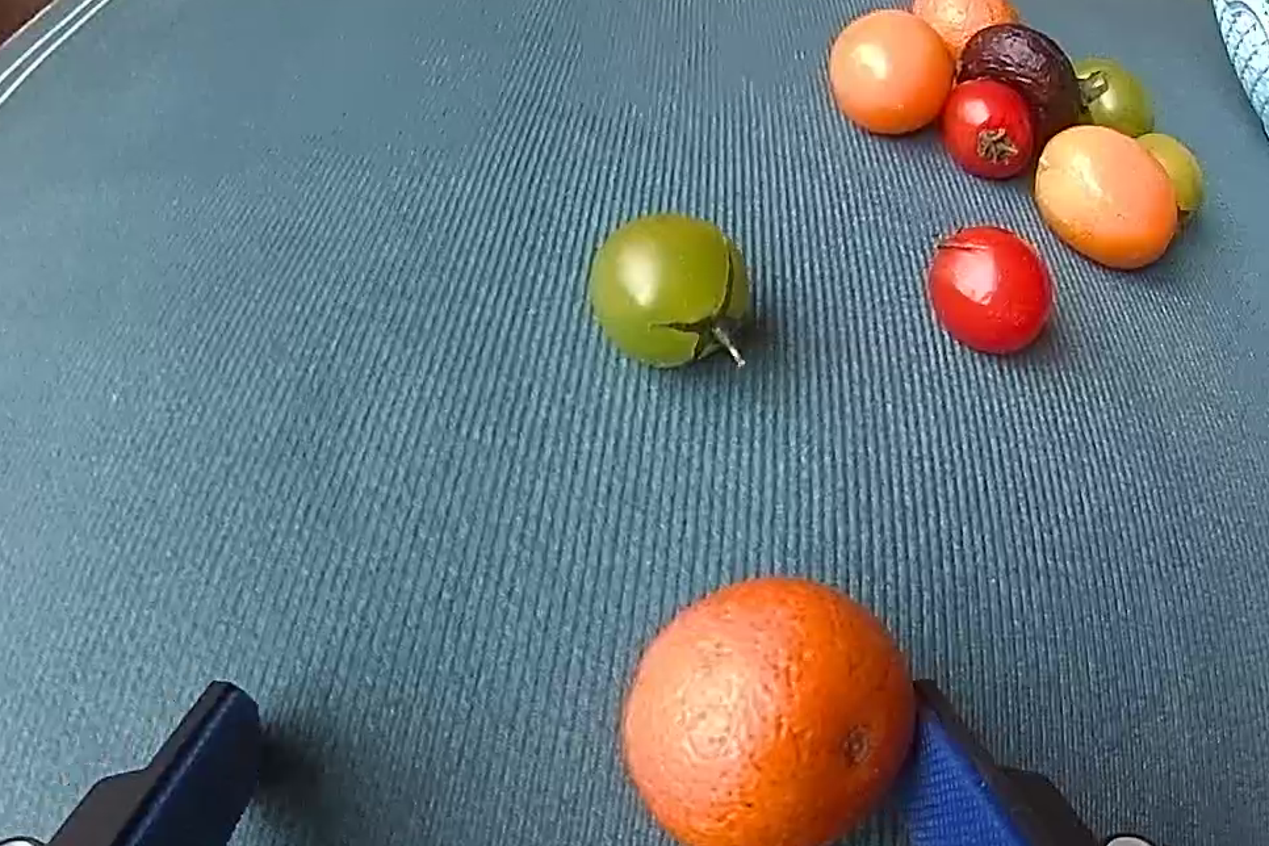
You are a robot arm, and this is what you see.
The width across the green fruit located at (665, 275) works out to 30 millimetres.
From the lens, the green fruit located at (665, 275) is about 141 millimetres away.
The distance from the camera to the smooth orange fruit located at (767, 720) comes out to 89 millimetres.
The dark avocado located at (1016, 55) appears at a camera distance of 181 millimetres.
